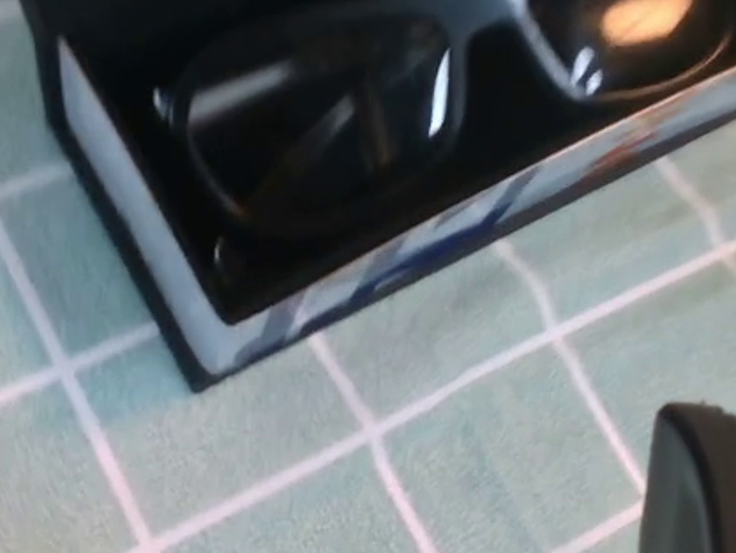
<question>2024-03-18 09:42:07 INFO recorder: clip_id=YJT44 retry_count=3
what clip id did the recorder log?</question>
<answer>The recorder logged clip id YJT44.</answer>
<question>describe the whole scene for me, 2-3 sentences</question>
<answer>A pair of dark-framed glasses sits in an open black box with a pale, patterned rim. The box rests on a light green cloth with a grid of pale pinkish lines. Part of a dark, rounded object, probably the gripper, shows at the lower right edge.</answer>
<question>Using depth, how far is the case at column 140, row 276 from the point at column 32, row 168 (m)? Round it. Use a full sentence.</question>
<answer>The actual distance between the case at column 140, row 276 and the point at column 32, row 168 is close to 0.03 m.</answer>
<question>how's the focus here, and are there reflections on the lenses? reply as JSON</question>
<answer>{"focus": "soft", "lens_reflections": true}</answer>
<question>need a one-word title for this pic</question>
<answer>Eyewear</answer>
